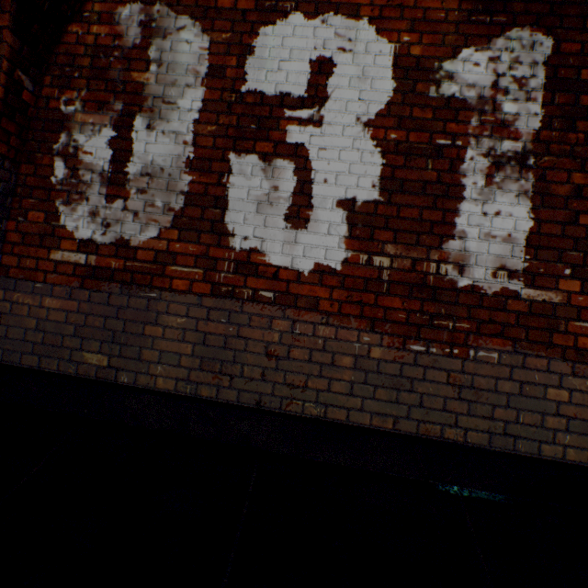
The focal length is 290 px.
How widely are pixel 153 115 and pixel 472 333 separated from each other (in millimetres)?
2848

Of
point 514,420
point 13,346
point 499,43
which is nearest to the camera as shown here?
point 514,420

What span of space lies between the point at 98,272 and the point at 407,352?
2357 mm

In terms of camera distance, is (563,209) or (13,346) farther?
(13,346)

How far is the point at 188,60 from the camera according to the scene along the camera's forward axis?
2275 millimetres

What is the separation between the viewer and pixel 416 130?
2.11 meters

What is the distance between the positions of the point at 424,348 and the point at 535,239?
1062mm

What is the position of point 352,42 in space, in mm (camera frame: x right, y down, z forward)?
(433, -1863, 2180)

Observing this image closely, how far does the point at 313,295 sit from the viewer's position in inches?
83.0

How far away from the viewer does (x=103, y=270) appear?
7.36 ft

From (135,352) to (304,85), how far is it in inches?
92.6

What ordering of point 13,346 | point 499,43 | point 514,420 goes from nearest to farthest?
point 514,420
point 499,43
point 13,346

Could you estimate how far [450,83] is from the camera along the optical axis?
2.11 metres

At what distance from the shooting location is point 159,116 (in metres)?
2.27

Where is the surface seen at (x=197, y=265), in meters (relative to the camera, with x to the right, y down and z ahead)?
(-0.72, -0.21, 2.19)

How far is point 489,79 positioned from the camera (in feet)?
6.85

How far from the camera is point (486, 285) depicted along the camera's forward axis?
6.63 feet

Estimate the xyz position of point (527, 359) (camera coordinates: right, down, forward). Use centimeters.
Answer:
(157, 44, 197)

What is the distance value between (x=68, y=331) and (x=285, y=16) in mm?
2910

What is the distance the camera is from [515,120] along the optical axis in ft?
6.75

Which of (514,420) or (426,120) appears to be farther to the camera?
(426,120)

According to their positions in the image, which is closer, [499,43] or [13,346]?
[499,43]

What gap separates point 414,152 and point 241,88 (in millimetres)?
1385
